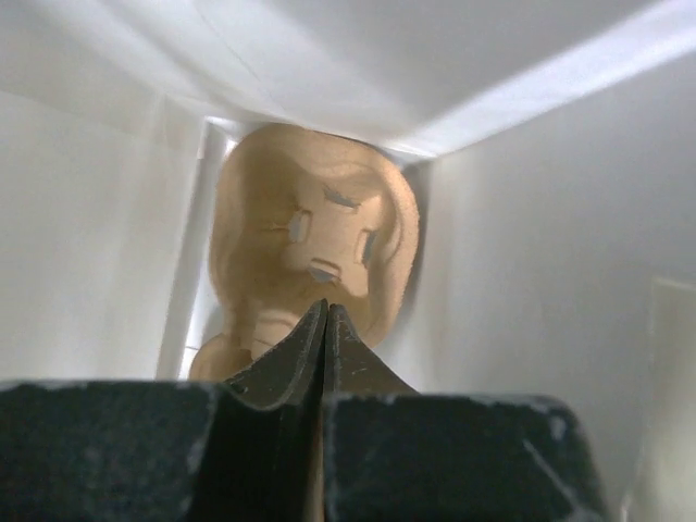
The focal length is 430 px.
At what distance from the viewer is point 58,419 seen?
0.108 ft

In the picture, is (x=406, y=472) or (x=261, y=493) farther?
(x=261, y=493)

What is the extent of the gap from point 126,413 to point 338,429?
0.017m

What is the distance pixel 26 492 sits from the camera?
0.098ft

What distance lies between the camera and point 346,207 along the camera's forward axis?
244 millimetres

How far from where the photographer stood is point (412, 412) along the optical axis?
1.31 inches

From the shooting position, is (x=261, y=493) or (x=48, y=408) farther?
(x=261, y=493)

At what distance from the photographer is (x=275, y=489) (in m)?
0.060

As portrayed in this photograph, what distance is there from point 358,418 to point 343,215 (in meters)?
0.214

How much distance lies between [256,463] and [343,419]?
0.023 m

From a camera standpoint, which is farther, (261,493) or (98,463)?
(261,493)

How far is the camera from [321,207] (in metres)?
0.243

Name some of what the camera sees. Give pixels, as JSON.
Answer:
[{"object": "brown pulp carrier", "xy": [314, 244]}]

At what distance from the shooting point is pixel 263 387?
0.078 meters

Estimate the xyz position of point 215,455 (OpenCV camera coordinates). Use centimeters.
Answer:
(-1.1, 1.6, 3.6)

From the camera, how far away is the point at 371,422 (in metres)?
0.033

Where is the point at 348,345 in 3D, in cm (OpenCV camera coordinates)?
(0.0, 2.0, 10.3)
